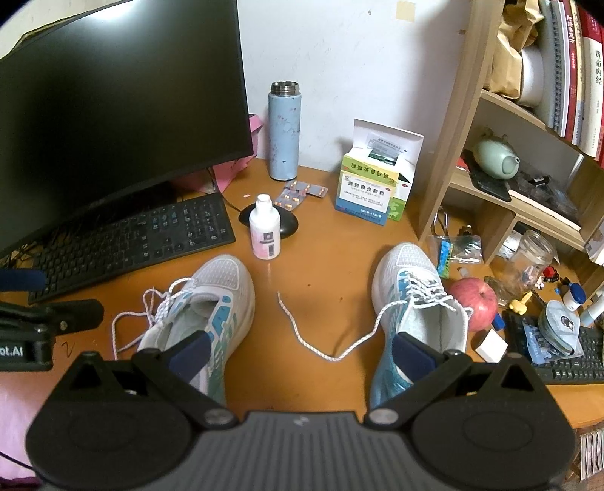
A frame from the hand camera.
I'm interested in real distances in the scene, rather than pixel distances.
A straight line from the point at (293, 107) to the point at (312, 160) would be 18.5cm long.
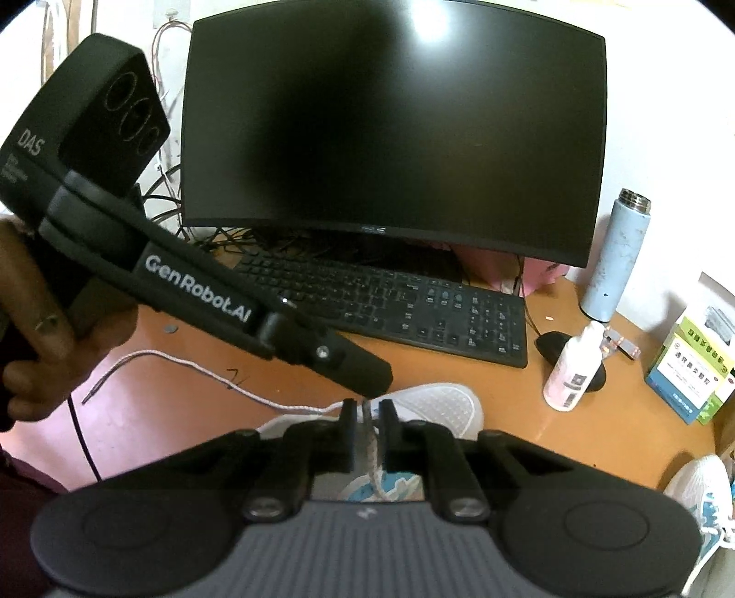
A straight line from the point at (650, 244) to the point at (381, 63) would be 50.0cm long.
